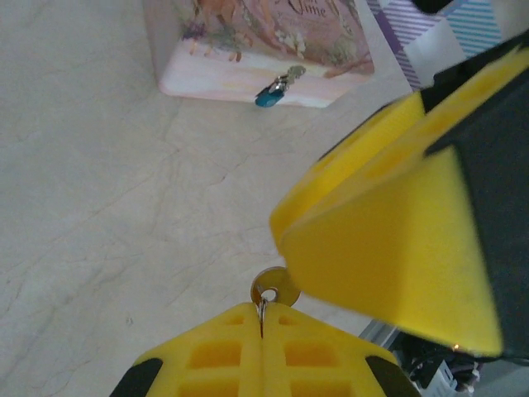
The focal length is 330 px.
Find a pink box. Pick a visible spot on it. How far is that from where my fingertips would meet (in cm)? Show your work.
Where the fingertips would meet: pixel (262, 322), depth ≈ 9.3 cm
Pink box: pixel (223, 50), depth ≈ 27.5 cm
Forward = object depth − fingertip depth = 27.5 − 9.3 = 18.2 cm
Right of the fingertips ≈ -3.2 cm
Down from the fingertips ≈ -16.3 cm
Straight-line distance = √(forward² + right² + down²) = √(18.2² + (-3.2)² + (-16.3)²) = 24.6 cm
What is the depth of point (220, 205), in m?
0.332
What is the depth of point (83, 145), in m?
0.278
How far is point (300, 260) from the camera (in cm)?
7.0
